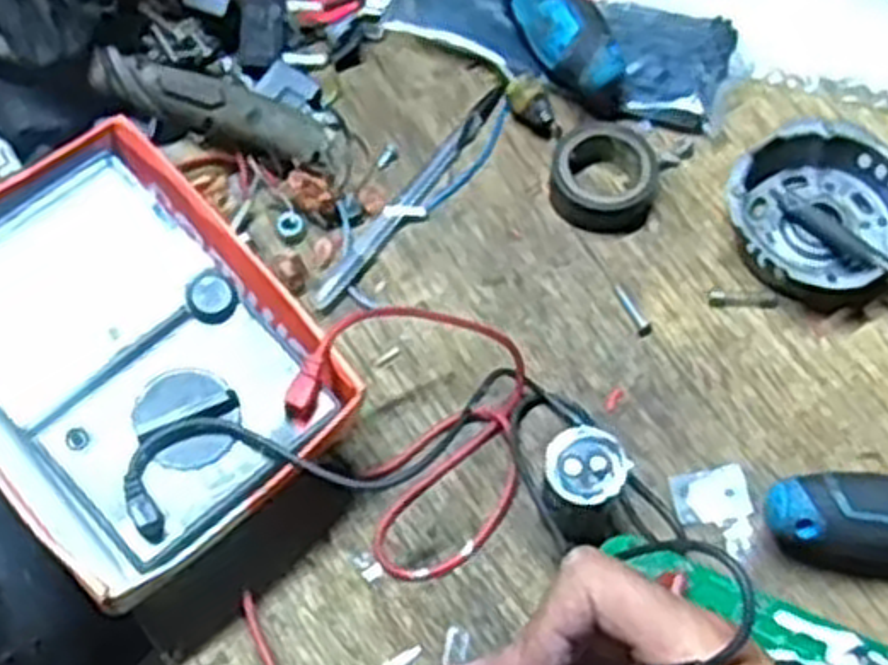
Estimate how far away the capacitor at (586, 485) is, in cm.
48.6
